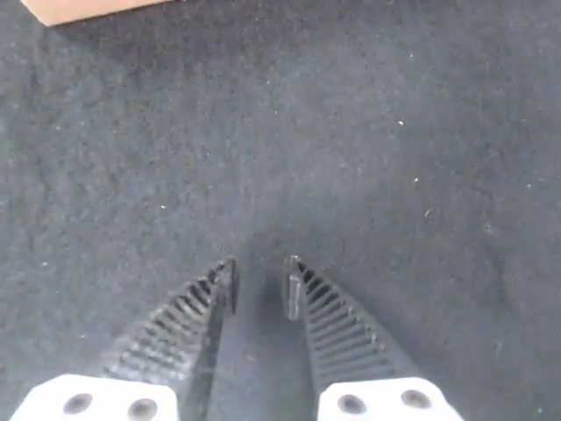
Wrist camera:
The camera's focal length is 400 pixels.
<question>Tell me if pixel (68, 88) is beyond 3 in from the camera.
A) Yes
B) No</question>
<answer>A) Yes</answer>
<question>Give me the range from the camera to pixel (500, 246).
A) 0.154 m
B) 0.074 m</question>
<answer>A) 0.154 m</answer>
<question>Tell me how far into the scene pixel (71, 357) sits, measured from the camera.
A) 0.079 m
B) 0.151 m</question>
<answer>B) 0.151 m</answer>
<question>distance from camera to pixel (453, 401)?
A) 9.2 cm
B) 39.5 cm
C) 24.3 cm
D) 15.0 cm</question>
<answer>D) 15.0 cm</answer>
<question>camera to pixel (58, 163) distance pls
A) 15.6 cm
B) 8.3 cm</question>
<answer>A) 15.6 cm</answer>
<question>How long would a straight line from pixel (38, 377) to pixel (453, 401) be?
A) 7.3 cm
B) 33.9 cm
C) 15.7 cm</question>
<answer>C) 15.7 cm</answer>
